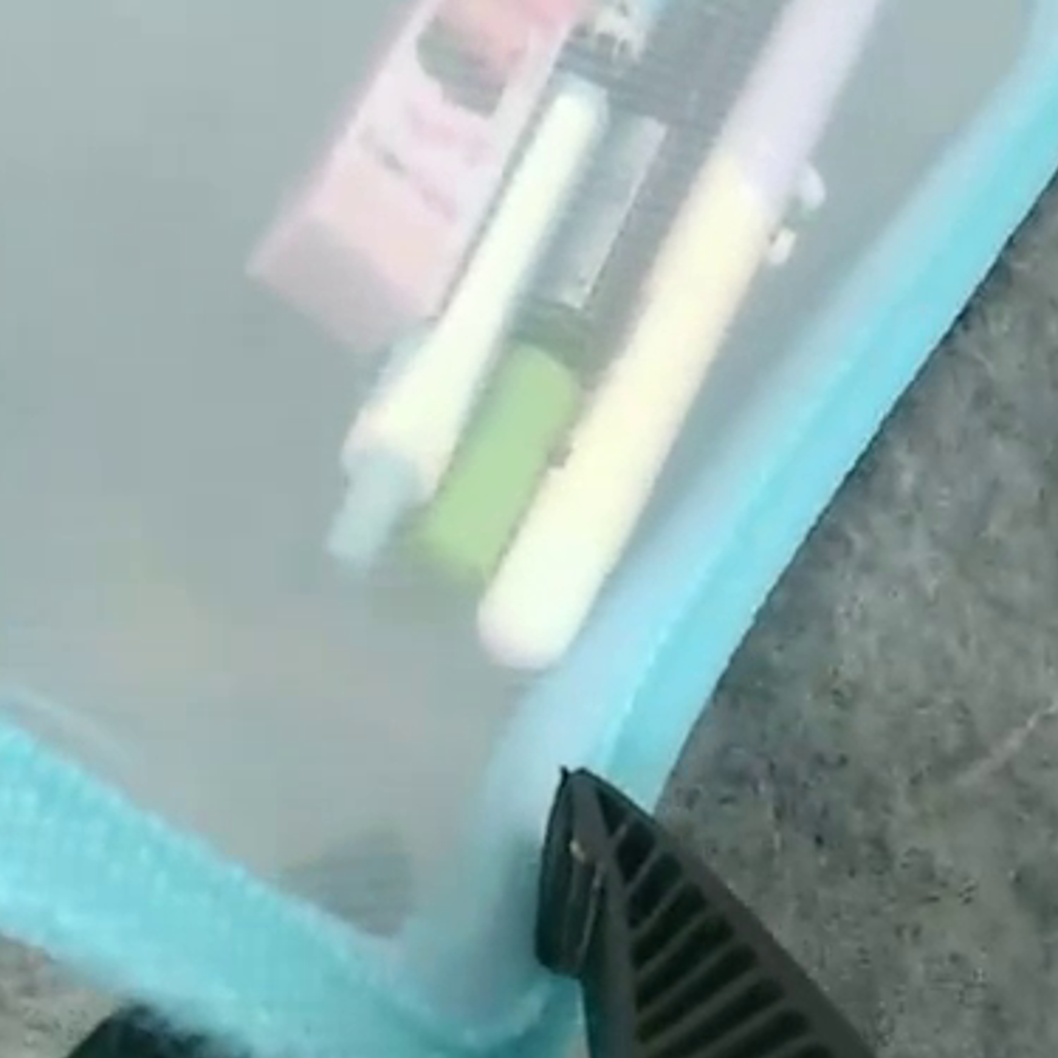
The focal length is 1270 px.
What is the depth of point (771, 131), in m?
0.17
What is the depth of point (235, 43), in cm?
15.5
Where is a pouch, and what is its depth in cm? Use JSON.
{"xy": [60, 588], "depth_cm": 14.9}
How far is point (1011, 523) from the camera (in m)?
0.19
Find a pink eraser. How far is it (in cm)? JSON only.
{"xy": [362, 252], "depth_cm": 15.8}
